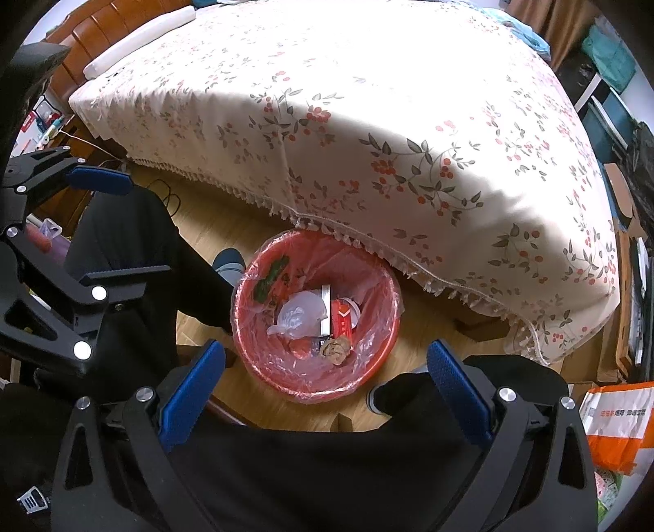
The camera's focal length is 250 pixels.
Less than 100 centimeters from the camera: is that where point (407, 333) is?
Yes.
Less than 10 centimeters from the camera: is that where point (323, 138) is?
No.
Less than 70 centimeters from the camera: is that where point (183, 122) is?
Yes.
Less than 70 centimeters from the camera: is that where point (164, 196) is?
No.
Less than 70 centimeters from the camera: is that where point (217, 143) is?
Yes.
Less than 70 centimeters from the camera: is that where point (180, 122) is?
Yes.
